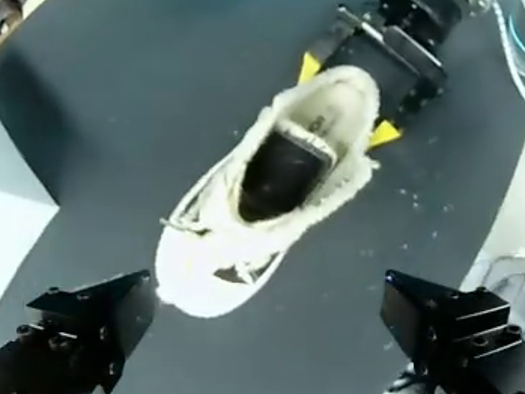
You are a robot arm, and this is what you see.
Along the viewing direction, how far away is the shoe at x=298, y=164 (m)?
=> 0.22 m
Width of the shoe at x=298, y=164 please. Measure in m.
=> 0.07 m
